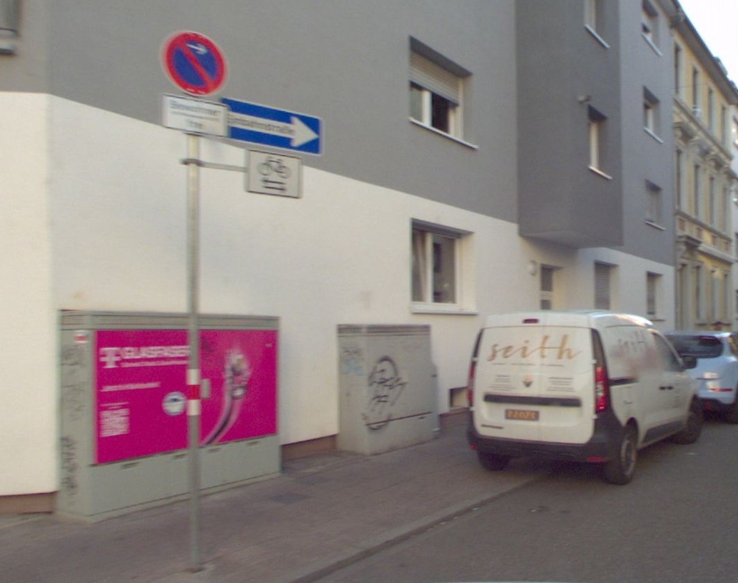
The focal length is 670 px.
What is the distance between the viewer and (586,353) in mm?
6375

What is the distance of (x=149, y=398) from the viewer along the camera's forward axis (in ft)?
20.0

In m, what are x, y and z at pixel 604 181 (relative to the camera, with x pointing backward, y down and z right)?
(-13.09, -2.18, 4.80)

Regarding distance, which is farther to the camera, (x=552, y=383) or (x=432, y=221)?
(x=432, y=221)

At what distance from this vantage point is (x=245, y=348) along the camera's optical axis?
6.92m

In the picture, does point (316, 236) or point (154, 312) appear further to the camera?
point (316, 236)

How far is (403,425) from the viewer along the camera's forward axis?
28.7 feet

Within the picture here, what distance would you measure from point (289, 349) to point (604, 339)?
141 inches

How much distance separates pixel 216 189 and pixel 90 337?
2138mm

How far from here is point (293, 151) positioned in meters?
5.25

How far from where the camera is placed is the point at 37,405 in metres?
5.96

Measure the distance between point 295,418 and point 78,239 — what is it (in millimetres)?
3043

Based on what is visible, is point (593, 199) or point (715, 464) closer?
point (715, 464)

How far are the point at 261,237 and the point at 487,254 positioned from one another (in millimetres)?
4917

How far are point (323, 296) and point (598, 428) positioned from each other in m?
3.76

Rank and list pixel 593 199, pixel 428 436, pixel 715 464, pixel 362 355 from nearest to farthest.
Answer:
1. pixel 715 464
2. pixel 362 355
3. pixel 428 436
4. pixel 593 199

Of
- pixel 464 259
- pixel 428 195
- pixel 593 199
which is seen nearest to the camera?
pixel 428 195

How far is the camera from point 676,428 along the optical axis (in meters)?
8.09

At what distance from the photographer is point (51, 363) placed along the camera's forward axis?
599 centimetres

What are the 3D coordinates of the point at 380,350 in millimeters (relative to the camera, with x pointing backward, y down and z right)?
(-8499, 731, 219)

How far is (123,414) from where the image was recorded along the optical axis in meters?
5.94

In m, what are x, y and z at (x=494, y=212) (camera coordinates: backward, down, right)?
(-11.74, -1.37, 2.28)

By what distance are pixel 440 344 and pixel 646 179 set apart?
11.4 m
